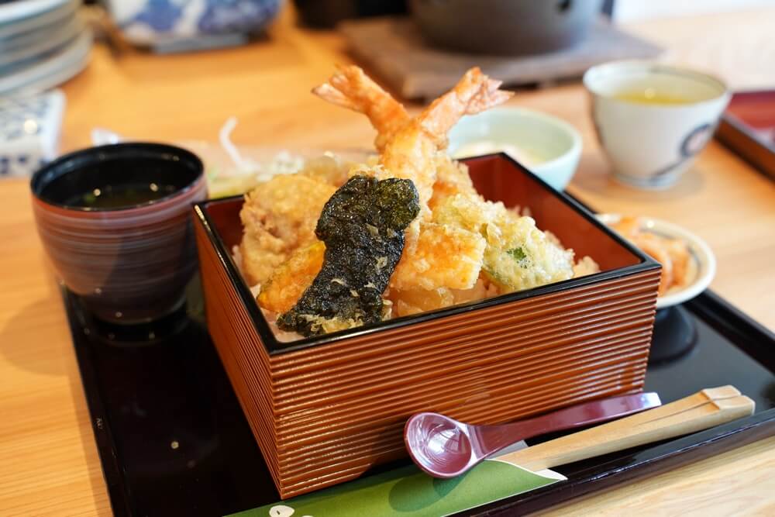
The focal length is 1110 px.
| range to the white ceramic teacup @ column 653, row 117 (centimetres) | 57.1 |
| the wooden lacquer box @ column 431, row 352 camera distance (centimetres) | 37.4 |
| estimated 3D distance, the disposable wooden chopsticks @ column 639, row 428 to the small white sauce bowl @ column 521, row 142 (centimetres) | 24.3 |
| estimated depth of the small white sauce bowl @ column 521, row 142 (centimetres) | 60.5 |
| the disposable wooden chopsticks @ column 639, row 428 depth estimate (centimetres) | 39.7 |
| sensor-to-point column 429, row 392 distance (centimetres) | 38.4 |
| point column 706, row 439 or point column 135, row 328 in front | point column 706, row 439 |
